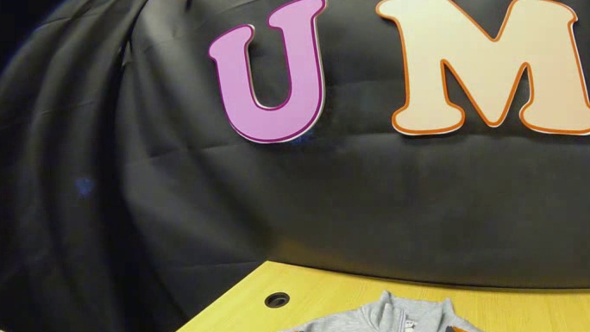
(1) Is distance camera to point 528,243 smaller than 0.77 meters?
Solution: Yes.
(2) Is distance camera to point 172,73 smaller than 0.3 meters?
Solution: No.
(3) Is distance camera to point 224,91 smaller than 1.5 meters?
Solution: Yes.
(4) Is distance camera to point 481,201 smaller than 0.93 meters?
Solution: Yes.
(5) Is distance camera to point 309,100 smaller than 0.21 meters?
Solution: No.
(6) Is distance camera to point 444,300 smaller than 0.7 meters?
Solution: Yes.
